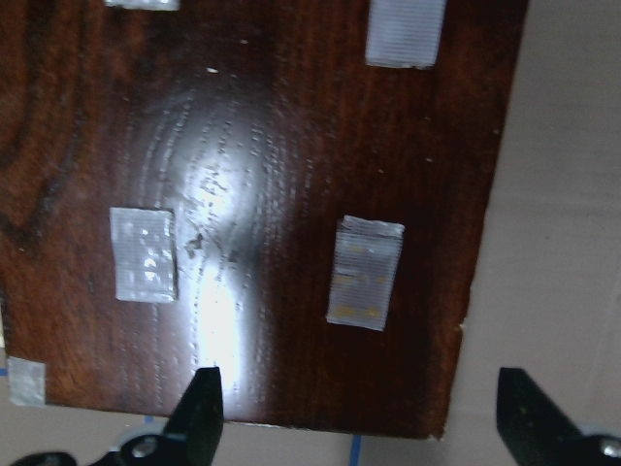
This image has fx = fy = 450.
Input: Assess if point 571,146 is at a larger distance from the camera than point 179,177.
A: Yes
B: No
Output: A
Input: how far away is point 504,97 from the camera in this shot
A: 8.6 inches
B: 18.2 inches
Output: A
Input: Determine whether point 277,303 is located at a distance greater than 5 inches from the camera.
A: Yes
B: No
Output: A
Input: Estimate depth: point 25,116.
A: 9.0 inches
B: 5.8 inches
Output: A
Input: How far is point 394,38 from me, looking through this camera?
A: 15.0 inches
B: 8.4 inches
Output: B
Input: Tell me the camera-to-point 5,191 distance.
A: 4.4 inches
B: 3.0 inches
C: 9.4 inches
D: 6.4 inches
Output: C
